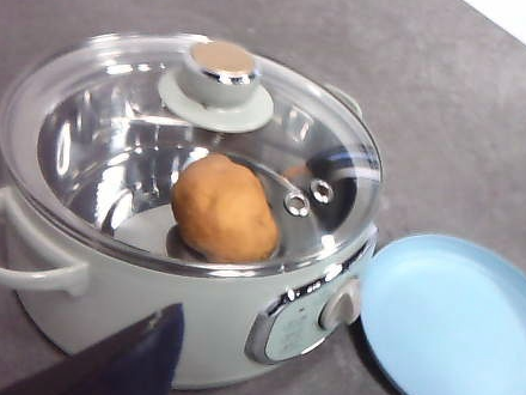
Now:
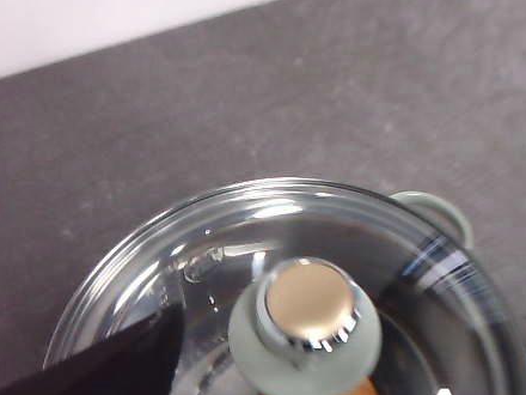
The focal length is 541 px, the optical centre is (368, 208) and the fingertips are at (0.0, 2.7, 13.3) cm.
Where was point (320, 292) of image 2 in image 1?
[231, 61]
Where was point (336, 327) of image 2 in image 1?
[239, 76]
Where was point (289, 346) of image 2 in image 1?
[203, 77]
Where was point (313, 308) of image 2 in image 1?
[225, 65]
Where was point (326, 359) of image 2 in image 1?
[227, 109]
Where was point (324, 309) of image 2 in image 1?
[232, 65]
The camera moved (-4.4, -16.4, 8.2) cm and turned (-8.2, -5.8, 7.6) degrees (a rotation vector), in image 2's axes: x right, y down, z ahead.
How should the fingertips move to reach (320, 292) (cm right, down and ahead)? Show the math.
In image 1: (231, 61)
Lens distortion: small
Corrected for the turn = (231, 61) rotated by (8.2, 5.8, -7.6) degrees = (259, -5)
Parallax in y = -5 − 292 = -297 px
Pixels from centre = -5 − 208 = -213 px
Depth = (focal length × move down − pixels from centre × move ahead) ÷ parallax = (541 × (-16.4) − (-213) × 8.2) ÷ (-297) = (-8872.4 − (-1746.6)) ÷ (-297) = -7125.8 ÷ (-297) = 24.0 cm
Right of the camera = (x − centre x) × depth ÷ focal length = (320 − 368) × 24.0 ÷ 541 = -2.1 cm
Down from the camera = (y − centre y) × depth ÷ focal length = (292 − 208) × 24.0 ÷ 541 = 3.7 cm
Offset = (right, down, depth) − fingertips = (-2.1, 3.7, 24.0) − (0.0, 2.7, 13.3) = (-2.1, 1.0, 10.7) cm
If I closed now, would that point be between the fingertips? no
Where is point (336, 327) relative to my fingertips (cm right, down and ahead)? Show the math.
In image 1: (239, 76)
Lens distortion: small
Corrected for the turn = (239, 76) rotated by (8.2, 5.8, -7.6) degrees = (270, 10)
Parallax in y = 10 − 327 = -317 px
Pixels from centre = 10 − 208 = -198 px
Depth = (focal length × move down − pixels from centre × move ahead) ÷ parallax = (541 × (-16.4) − (-198) × 8.2) ÷ (-317) = (-8872.4 − (-1623.6)) ÷ (-317) = -7248.8 ÷ (-317) = 22.9 cm
Right of the camera = (x − centre x) × depth ÷ focal length = (336 − 368) × 22.9 ÷ 541 = -1.4 cm
Down from the camera = (y − centre y) × depth ÷ focal length = (327 − 208) × 22.9 ÷ 541 = 5.0 cm
Offset = (right, down, depth) − fingertips = (-1.4, 5.0, 22.9) − (0.0, 2.7, 13.3) = (-1.4, 2.3, 9.6) cm
If I closed now, would that point be between the fingertips? no
